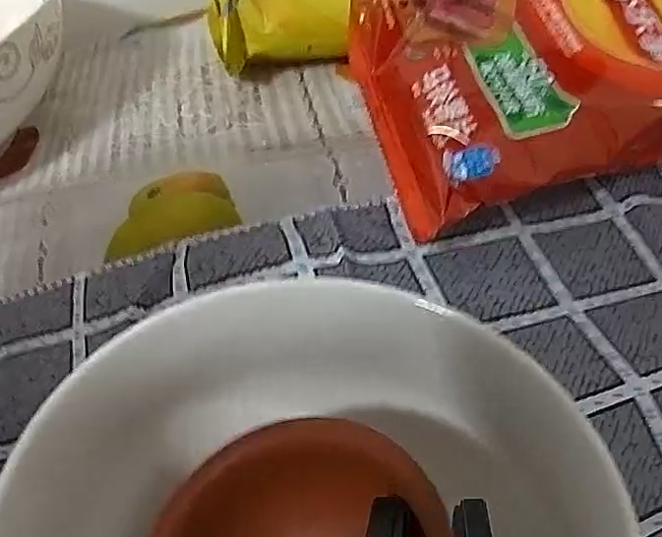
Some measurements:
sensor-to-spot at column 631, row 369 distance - 168 millimeters
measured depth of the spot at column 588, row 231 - 220 millimeters
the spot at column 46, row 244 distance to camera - 230 millimeters
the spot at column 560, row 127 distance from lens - 199 millimeters
